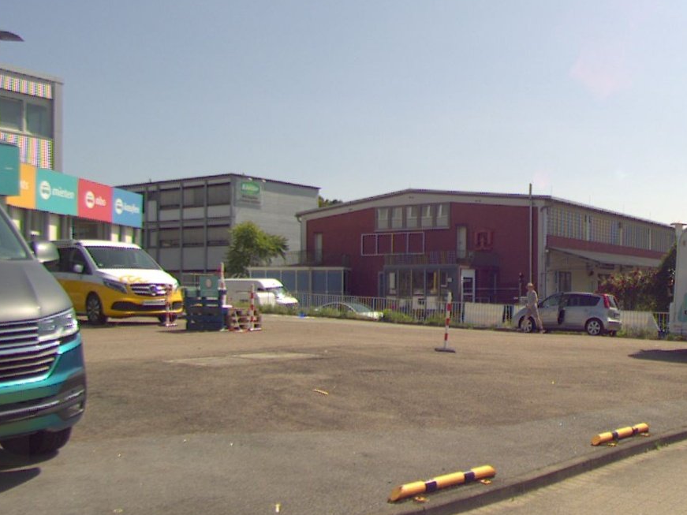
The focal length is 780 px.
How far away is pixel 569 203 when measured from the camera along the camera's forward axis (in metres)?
51.1

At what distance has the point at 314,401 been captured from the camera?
297 inches

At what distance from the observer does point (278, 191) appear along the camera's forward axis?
72.2 metres

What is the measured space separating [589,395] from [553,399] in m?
0.75

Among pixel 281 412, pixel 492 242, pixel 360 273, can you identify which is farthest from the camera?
pixel 360 273

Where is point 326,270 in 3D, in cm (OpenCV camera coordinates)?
(-105, 87, 5608)

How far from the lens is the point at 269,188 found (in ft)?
234

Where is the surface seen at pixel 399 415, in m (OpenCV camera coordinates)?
(0.52, 1.40, 7.19)

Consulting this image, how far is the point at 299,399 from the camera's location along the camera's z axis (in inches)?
299

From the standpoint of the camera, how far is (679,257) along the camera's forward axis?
15.5 metres

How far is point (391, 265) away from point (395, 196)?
781 centimetres

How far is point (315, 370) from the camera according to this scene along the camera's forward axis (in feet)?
30.1

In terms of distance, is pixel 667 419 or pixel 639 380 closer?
pixel 667 419

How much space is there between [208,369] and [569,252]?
4198 centimetres

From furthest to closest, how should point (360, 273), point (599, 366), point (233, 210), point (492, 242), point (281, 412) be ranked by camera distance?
1. point (233, 210)
2. point (360, 273)
3. point (492, 242)
4. point (599, 366)
5. point (281, 412)

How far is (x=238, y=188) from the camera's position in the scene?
6852 cm

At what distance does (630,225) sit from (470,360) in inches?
2084

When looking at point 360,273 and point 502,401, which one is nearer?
point 502,401

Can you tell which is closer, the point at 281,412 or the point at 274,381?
the point at 281,412

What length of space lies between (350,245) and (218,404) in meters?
52.1

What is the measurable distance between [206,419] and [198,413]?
0.55 ft

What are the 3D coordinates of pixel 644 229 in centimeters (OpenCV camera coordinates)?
(2488, -236, 6209)

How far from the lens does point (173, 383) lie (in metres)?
7.98
